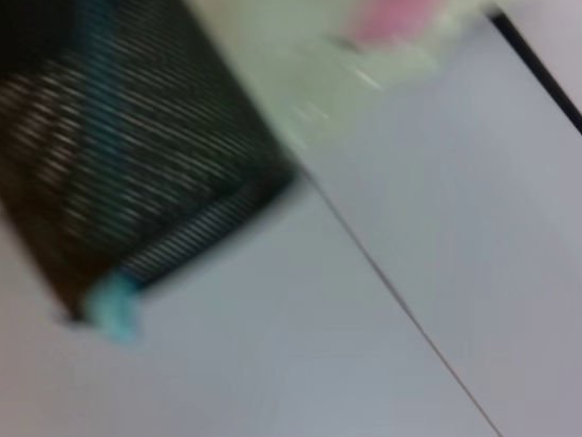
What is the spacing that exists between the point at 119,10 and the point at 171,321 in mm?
242

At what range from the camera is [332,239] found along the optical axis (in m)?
0.467

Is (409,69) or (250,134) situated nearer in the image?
(250,134)

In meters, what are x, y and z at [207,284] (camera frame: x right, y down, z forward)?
(-0.052, 0.041, 0.400)

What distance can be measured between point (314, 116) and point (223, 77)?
0.784ft

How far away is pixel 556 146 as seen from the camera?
67.7 centimetres

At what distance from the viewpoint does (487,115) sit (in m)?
0.642

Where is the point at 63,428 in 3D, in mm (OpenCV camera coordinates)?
(-114, 105, 326)

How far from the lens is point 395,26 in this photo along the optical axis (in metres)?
0.280

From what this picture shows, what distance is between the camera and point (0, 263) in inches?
13.65

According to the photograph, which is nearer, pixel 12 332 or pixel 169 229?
pixel 169 229

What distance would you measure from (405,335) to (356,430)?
0.084 meters

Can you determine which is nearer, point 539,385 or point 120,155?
point 120,155

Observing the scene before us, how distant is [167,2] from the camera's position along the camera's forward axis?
18.0cm

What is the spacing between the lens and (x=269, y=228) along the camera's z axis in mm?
444

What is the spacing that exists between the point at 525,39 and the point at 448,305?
41.0 cm

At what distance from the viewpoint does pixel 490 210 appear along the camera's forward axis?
0.575 m

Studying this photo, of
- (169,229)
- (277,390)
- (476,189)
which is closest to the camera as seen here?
(169,229)

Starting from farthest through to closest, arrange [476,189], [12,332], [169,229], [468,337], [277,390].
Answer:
[476,189]
[468,337]
[277,390]
[12,332]
[169,229]

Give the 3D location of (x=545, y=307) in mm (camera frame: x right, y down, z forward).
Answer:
(218, 76, 551)

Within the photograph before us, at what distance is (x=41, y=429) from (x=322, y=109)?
0.246 m

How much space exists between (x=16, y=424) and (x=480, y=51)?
576mm

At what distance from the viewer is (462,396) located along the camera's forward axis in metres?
0.463
